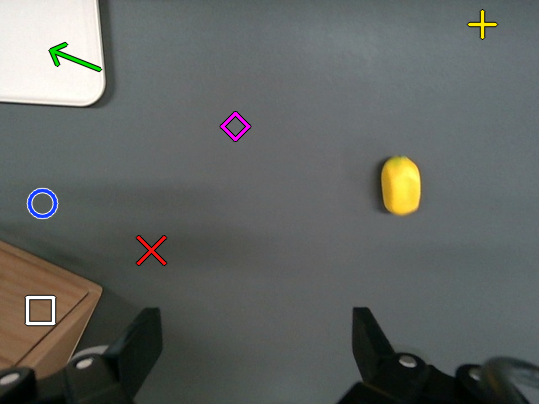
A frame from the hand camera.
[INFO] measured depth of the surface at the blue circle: 18.2 inches
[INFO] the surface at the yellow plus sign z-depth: 16.1 inches
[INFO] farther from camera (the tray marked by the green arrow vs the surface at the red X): the surface at the red X
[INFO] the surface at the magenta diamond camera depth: 17.2 inches
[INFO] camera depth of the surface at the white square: 16.1 inches
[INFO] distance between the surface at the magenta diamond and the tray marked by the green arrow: 9.7 inches
